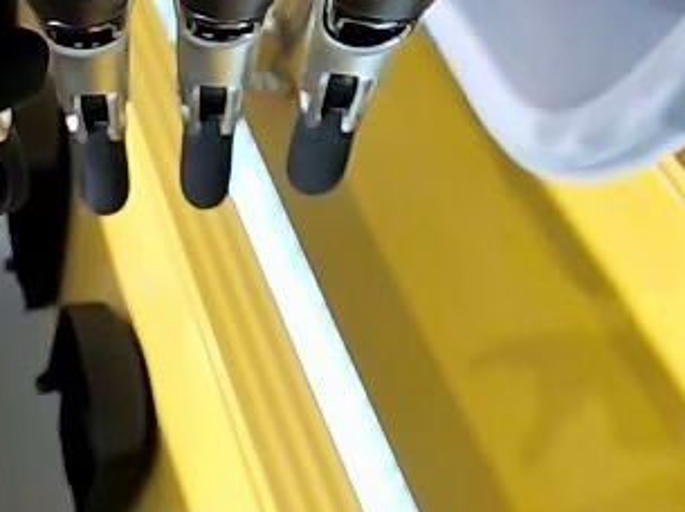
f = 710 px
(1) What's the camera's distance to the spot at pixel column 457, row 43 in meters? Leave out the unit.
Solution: 0.298
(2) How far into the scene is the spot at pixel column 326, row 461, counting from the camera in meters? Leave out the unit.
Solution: 0.288
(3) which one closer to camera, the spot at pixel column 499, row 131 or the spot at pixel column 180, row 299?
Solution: spot at pixel column 499, row 131
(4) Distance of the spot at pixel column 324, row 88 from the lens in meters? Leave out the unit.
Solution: 0.146
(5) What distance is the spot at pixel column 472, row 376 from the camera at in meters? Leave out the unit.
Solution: 0.648
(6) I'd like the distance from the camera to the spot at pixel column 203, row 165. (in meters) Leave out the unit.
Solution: 0.169
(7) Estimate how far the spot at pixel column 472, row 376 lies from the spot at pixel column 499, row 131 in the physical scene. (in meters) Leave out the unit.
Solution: 0.400
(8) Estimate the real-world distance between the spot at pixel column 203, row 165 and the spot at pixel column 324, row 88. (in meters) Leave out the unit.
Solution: 0.038
